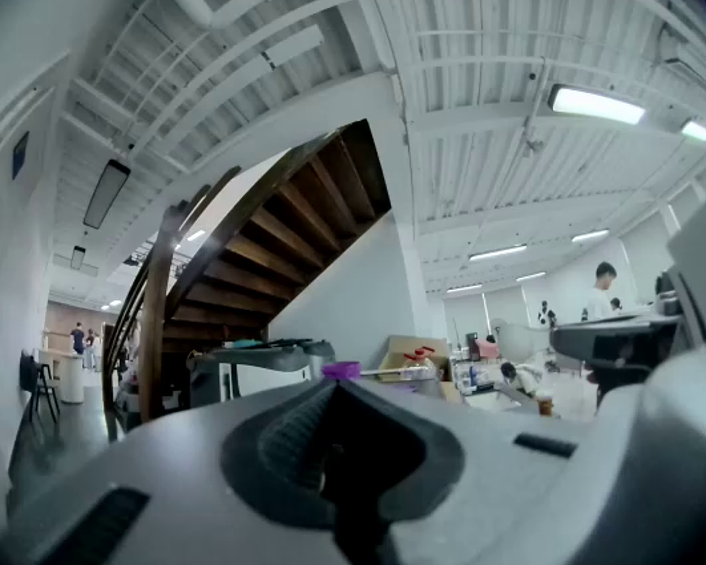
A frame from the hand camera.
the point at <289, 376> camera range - 3.1 ft.
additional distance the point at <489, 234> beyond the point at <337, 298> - 3.5 ft.
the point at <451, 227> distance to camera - 8.7 ft.
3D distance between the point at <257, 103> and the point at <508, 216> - 10.6 ft.
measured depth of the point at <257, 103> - 3.2 ft.
